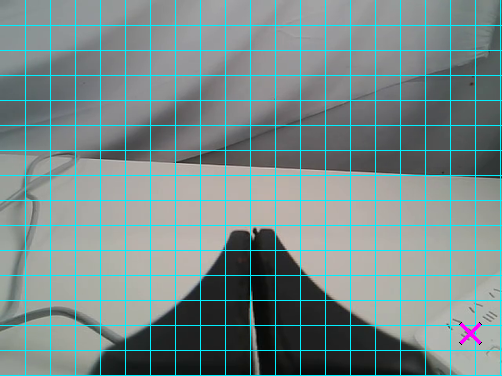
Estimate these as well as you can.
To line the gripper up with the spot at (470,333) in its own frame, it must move 19.2 centimeters down.
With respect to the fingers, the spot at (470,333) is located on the right.
